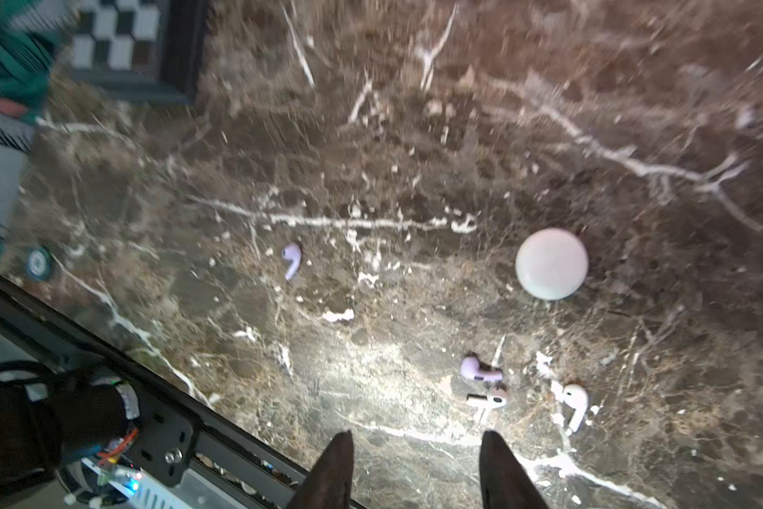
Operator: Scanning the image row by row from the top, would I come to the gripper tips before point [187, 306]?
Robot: No.
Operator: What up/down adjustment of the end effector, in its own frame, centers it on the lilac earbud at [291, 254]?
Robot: The gripper should go 0.9 inches down.
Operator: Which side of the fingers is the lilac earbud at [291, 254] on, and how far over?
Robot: Approximately 4.6 inches left.
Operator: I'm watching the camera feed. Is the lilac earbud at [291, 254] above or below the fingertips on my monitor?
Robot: The lilac earbud at [291, 254] appears above the fingertips in the camera image.
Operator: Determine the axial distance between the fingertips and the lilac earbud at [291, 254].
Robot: 7.7 inches more.
